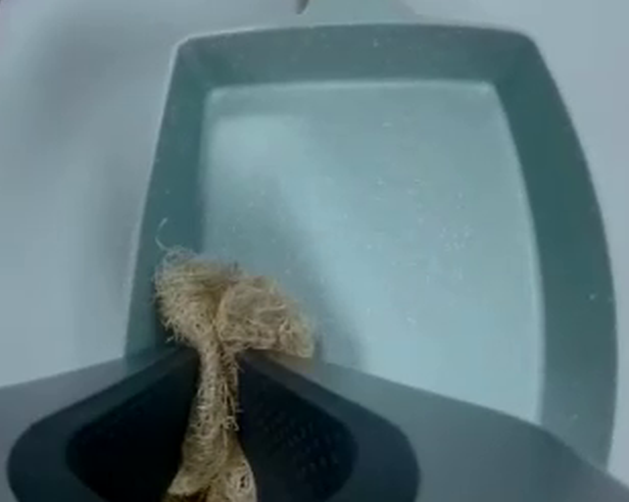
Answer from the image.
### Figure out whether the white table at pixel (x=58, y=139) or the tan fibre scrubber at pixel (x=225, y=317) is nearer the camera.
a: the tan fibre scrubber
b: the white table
a

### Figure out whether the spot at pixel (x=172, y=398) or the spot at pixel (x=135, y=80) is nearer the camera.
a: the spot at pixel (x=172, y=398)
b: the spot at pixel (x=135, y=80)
a

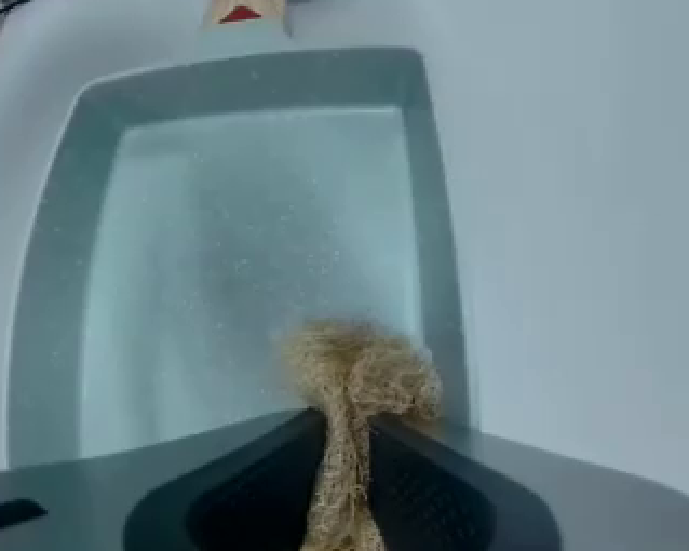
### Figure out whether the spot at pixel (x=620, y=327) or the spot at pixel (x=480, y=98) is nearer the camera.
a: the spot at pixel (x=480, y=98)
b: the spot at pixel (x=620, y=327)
b

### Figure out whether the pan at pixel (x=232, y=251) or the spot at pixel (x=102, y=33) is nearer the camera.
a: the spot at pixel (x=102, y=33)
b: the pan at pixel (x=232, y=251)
b

